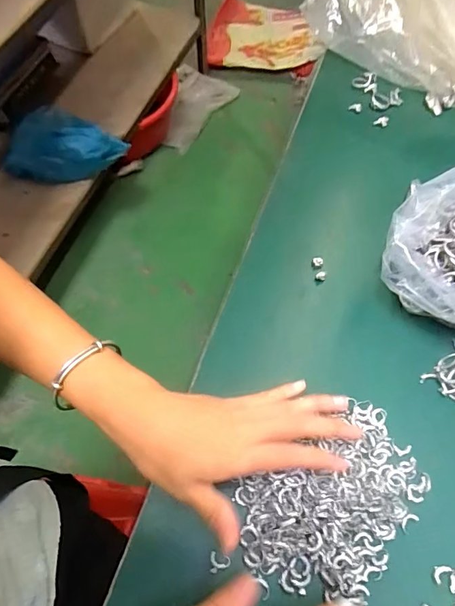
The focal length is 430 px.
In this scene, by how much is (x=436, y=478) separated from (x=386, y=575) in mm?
83

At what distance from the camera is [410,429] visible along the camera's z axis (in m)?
0.332

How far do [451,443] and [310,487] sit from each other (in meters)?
0.125

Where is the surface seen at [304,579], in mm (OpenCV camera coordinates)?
(53, 191, 270)

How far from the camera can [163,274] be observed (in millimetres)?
1278

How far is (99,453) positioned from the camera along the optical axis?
106.8 centimetres

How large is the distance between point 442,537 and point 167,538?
20.0 cm

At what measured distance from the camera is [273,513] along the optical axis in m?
0.286

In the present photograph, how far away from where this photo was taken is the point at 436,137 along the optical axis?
0.507 m

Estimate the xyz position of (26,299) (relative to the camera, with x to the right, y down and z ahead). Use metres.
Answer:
(-0.150, 0.002, 0.327)

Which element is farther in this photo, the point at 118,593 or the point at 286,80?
the point at 286,80

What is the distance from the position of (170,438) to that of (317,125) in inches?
15.46

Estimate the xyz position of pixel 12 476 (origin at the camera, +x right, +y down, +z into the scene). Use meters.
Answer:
(-0.208, 0.172, 0.401)

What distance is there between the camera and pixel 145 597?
0.279 metres

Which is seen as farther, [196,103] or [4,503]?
[196,103]

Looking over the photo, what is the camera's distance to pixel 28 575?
0.330m

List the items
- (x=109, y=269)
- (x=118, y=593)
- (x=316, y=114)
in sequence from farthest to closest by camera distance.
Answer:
(x=109, y=269) → (x=316, y=114) → (x=118, y=593)

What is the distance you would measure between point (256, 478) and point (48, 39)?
4.847ft

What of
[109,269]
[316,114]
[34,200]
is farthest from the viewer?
[109,269]

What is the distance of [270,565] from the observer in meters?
0.273

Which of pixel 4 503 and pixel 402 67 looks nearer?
pixel 4 503

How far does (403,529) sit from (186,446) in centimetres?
17.1

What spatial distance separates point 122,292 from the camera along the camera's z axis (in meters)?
1.293
